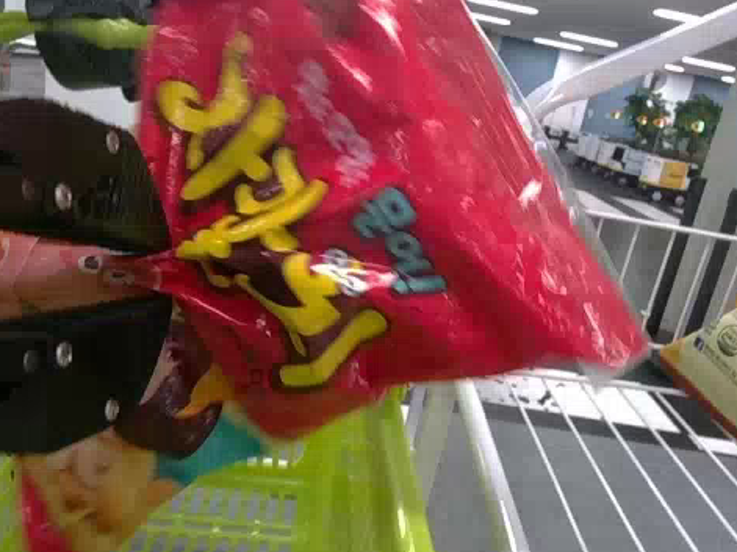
How far from the camera would you say pixel (x=258, y=175) is? I need it in centimeters. Return JSON. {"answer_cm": 14.3}
Estimate depth: pixel (x=479, y=191). I need it in centimeters. Return JSON. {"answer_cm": 15.2}
What's the camera depth reading for pixel (x=129, y=336)? I need it in centimeters. Return JSON. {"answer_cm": 13.7}
How much distance separates the camera from pixel (x=535, y=60)? I need it in centimeters. Return JSON. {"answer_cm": 558.0}
What's the depth to pixel (x=370, y=329)? I need it in centimeters. Return JSON. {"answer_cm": 14.2}
camera to pixel (x=110, y=188) distance pls
I need it in centimeters. Return JSON. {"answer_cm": 13.4}
How far does the camera sit from pixel (x=108, y=354)? I need it in centimeters. Return JSON. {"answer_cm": 13.2}
